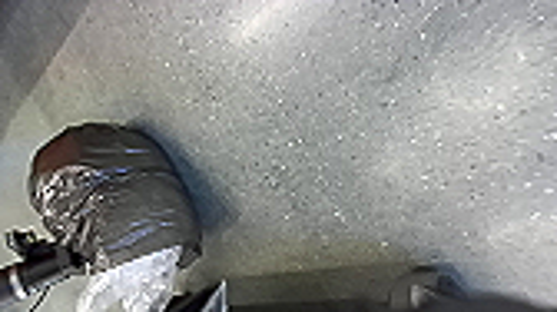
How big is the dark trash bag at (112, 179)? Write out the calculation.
Real size ~ 23.5 cm
Edges: (109, 126), (119, 265)
Apparent size = sqrt((119 - 109)**2 + (265 - 126)**2) = 139 px
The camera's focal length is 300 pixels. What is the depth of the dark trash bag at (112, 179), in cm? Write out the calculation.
Distance from the camera = focal length * real size / apparent size = 300 * 23.5 / 139 = 50.7 cm
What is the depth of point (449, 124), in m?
0.331
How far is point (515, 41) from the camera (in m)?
0.280
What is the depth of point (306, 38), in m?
0.374
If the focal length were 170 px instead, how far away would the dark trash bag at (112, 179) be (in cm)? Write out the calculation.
Distance from the camera = focal length * real size / apparent size = 170 * 23.5 / 139 = 28.7 cm
